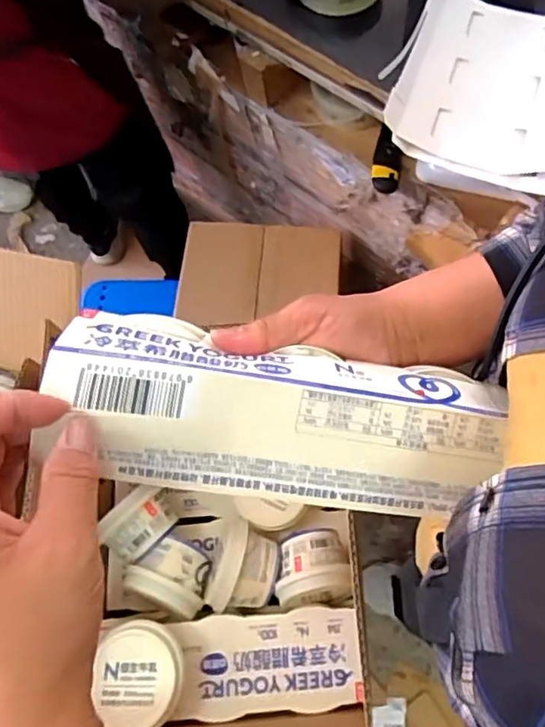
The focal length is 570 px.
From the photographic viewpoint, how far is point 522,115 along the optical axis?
658mm

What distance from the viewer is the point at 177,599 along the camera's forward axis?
614 millimetres

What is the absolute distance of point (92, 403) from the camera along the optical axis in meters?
0.303

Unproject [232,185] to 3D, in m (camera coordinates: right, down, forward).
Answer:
(-0.089, -0.401, 1.261)

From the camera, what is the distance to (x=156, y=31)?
930 millimetres

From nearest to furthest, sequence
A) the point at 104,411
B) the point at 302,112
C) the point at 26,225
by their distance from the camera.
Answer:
the point at 104,411 < the point at 302,112 < the point at 26,225

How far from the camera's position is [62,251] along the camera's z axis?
65.35 inches

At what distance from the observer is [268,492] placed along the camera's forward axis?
32.6cm

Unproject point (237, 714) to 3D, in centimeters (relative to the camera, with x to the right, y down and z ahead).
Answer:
(-2.9, 32.7, 59.7)

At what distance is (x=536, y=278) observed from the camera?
0.274 metres

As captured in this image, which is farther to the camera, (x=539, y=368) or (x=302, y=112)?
(x=302, y=112)

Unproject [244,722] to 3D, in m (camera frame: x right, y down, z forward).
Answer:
(-0.023, 0.330, 0.590)

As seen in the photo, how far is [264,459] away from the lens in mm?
324

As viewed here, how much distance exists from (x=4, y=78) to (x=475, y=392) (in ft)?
2.398

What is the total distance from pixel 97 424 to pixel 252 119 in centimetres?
75.7

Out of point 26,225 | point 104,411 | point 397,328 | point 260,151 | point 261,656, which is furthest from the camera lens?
point 26,225

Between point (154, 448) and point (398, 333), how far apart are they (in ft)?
0.545

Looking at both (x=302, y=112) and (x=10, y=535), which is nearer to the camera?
(x=10, y=535)

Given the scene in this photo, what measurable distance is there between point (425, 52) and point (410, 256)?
0.313 metres

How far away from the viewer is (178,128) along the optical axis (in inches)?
45.49

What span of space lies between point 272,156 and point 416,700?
3.573 ft

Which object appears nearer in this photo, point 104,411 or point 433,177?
point 104,411

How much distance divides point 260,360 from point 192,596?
0.368 meters
